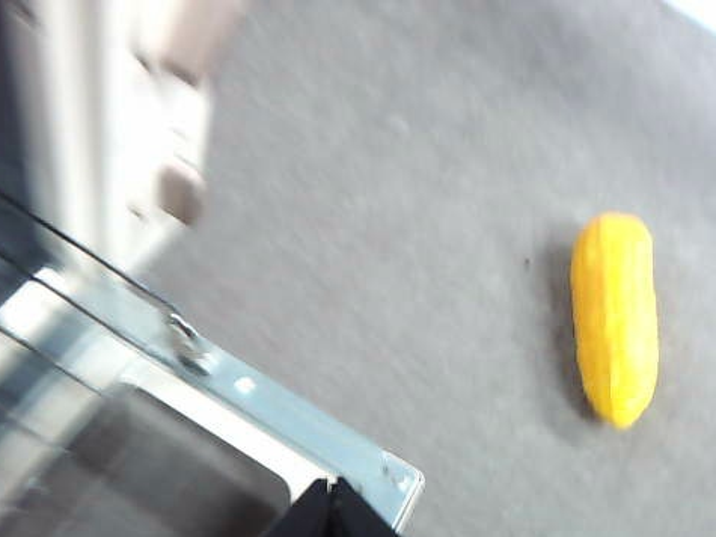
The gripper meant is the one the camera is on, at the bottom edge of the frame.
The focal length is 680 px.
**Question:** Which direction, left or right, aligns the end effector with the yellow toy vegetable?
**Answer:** Hmm, right.

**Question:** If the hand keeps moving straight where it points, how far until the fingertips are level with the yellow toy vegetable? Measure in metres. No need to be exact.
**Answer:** 0.26 m from the fingertips.

